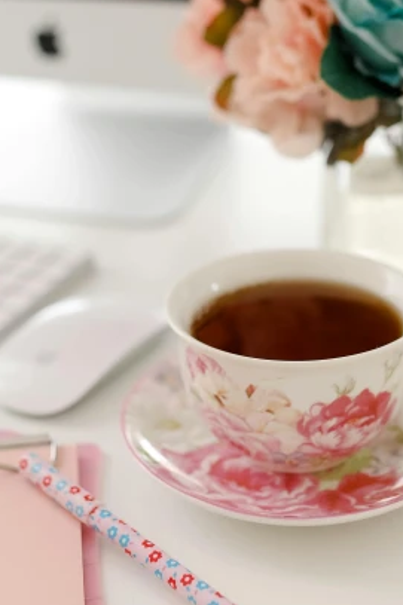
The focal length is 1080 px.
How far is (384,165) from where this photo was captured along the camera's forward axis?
1.89 ft

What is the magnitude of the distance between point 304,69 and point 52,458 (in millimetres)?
211

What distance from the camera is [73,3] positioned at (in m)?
0.78

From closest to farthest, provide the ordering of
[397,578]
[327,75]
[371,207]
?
[397,578]
[327,75]
[371,207]

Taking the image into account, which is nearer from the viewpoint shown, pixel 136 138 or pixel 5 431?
pixel 5 431

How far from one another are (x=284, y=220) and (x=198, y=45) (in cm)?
19

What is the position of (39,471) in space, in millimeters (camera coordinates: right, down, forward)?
(-67, 70, 455)

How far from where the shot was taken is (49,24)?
0.79m

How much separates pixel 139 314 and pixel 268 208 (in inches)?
7.6

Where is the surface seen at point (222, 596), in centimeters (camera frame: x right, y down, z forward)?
(1, 10, 39)

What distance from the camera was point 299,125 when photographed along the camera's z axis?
1.72ft

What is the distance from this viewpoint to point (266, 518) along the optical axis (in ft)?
1.36

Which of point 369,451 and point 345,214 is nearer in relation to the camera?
point 369,451

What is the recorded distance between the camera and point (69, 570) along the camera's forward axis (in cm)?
41

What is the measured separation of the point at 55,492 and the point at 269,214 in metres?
0.34

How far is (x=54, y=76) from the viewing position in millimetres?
819

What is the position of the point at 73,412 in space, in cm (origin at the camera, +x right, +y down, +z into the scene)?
(-6, 5, 52)

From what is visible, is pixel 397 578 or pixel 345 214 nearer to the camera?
pixel 397 578

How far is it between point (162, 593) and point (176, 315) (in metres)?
0.12

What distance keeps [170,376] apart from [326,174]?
0.15 meters

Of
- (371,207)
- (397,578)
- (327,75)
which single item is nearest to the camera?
(397,578)

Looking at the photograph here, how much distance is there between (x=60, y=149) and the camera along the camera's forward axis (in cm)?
88

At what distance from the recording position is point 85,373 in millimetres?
537
